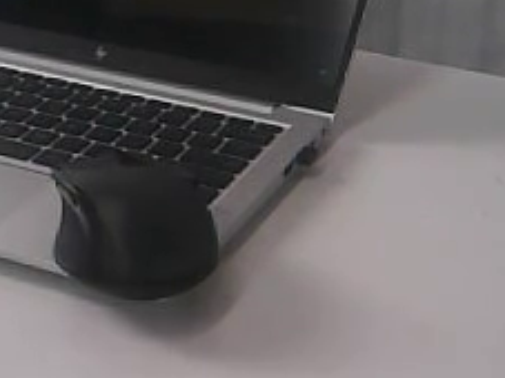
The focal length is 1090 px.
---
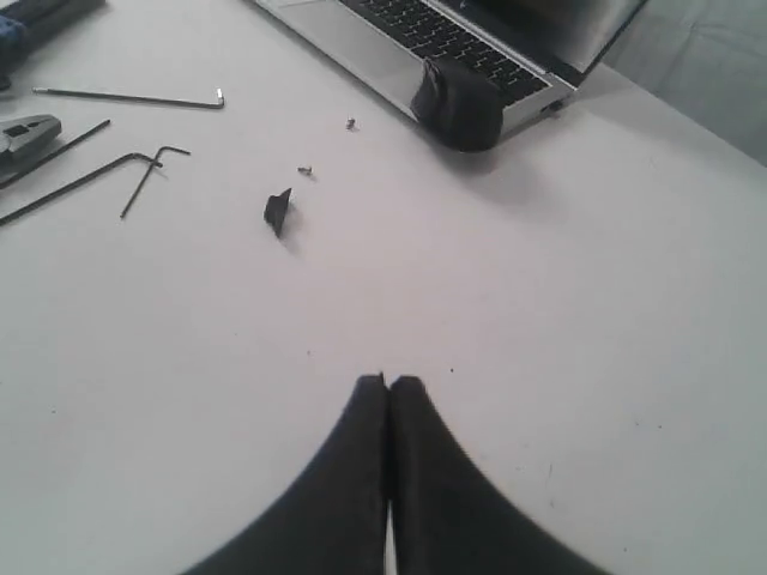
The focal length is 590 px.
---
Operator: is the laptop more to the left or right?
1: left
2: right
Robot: 2: right
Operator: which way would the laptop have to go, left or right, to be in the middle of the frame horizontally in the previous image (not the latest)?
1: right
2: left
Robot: 1: right
